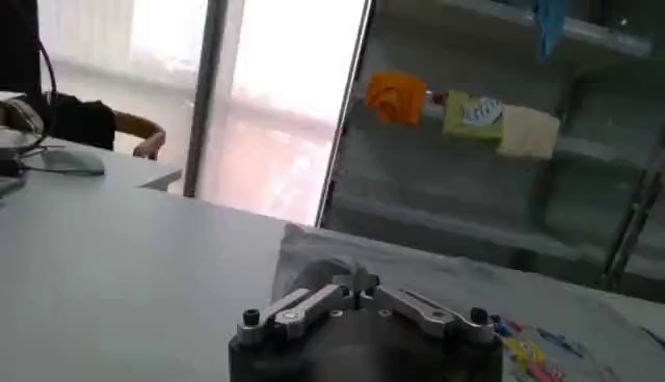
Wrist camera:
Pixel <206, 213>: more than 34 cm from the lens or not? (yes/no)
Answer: Yes
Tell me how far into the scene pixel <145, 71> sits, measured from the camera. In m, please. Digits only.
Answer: 1.689
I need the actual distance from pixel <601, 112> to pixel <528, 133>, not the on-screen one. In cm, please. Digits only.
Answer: 41.0
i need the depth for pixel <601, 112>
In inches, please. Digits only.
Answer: 49.9
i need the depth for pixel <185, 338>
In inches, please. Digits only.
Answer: 11.5
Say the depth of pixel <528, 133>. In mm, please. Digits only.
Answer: 1110
